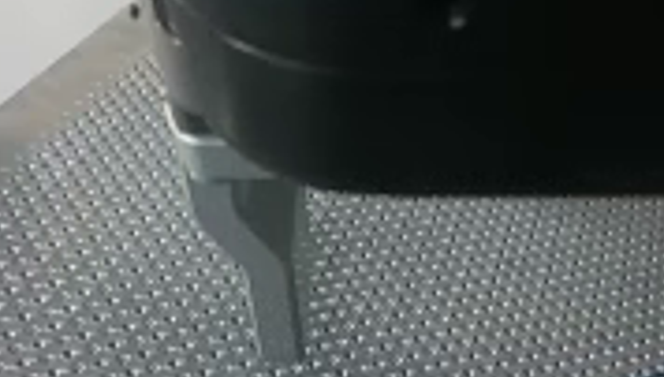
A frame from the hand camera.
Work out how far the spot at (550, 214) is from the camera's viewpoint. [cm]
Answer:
~95.5 centimeters.
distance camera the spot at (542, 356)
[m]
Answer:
~0.788 meters.
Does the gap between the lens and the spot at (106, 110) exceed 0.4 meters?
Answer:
Yes.
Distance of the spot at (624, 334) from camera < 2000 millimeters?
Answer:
Yes.
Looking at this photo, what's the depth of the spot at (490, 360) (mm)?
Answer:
~773 millimeters.
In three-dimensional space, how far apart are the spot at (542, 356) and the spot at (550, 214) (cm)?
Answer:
~19.6 centimeters.
